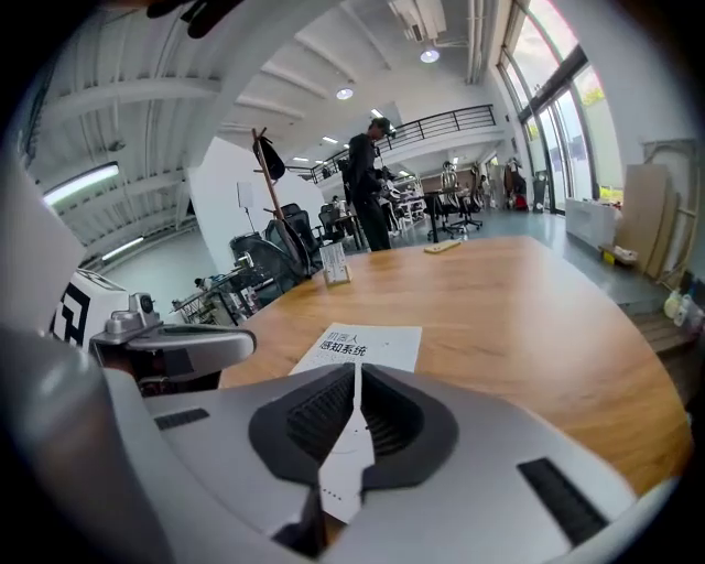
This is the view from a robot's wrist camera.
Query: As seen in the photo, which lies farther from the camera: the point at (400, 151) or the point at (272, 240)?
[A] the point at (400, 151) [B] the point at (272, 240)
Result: [A]
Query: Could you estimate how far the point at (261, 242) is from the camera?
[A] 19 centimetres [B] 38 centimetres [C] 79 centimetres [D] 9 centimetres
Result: [C]
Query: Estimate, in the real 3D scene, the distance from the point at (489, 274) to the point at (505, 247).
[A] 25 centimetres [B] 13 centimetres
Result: [A]
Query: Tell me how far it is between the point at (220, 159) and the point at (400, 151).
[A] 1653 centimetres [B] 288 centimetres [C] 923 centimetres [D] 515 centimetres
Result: [D]
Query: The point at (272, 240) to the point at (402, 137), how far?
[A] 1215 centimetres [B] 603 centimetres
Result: [B]
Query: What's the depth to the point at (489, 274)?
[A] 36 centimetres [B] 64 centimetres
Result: [A]
